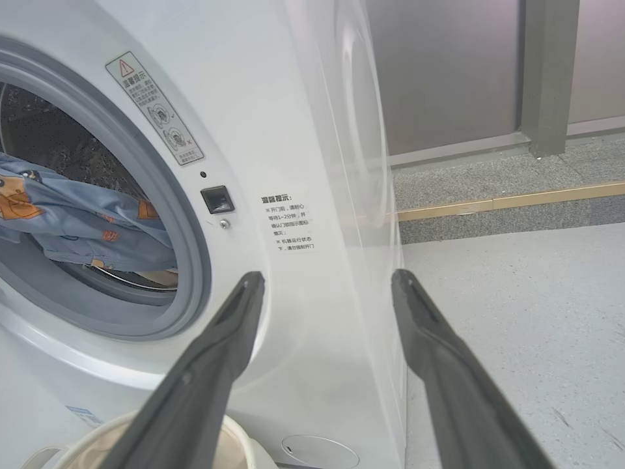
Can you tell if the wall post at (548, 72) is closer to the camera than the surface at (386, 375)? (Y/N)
N
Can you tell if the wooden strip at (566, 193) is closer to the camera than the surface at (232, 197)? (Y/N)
N
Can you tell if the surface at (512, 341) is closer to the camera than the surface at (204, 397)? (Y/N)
N
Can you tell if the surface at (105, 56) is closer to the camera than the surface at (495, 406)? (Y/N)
N
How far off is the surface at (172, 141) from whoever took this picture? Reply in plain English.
Depth: 24.7 centimetres.
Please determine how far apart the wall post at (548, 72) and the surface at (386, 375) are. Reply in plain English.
Roughly 99.8 centimetres in a straight line.
